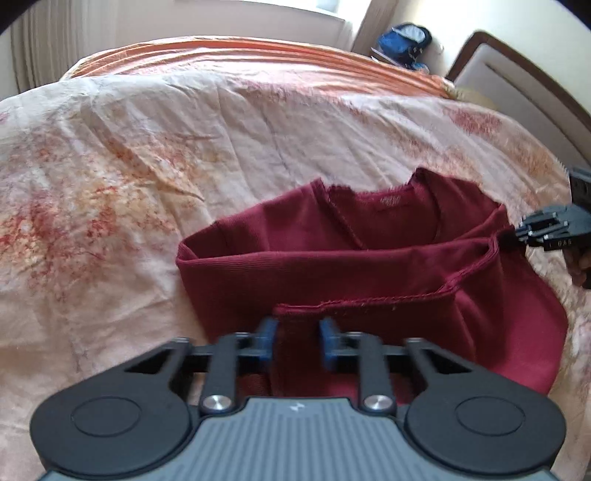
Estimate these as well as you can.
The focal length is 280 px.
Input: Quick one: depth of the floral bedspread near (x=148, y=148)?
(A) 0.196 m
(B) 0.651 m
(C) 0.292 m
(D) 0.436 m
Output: (A)
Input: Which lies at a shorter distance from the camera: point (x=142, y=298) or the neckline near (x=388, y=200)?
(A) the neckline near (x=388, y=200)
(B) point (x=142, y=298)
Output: (B)
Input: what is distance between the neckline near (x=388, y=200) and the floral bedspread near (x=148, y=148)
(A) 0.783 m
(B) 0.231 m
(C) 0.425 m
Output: (B)
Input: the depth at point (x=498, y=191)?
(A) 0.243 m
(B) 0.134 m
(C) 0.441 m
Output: (C)
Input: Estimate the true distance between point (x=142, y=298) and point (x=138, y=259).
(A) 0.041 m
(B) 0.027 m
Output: (B)
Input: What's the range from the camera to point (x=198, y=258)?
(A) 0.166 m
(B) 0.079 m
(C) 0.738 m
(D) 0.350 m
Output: (A)
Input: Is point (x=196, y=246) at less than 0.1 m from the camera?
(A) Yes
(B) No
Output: (B)
